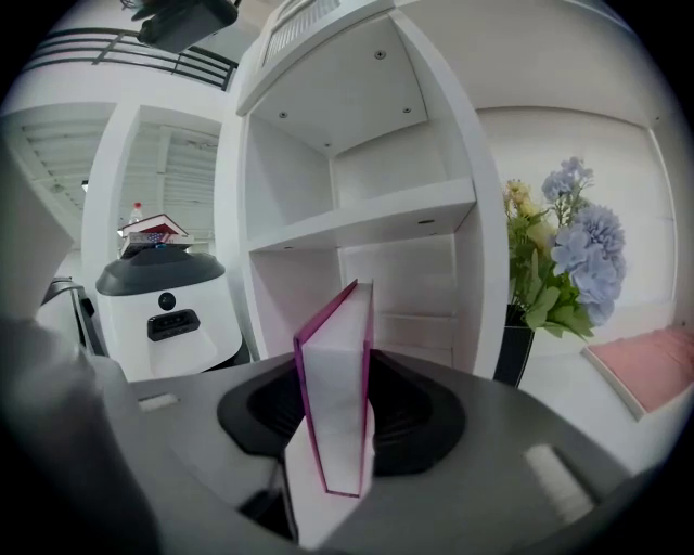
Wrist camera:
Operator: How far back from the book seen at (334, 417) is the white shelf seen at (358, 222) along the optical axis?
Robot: The white shelf seen at (358, 222) is 45 mm farther back.
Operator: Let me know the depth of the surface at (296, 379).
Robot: 75 mm, roughly.
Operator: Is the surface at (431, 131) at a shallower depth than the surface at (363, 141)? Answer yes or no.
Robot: yes
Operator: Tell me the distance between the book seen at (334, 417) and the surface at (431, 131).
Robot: Just about 460 mm.
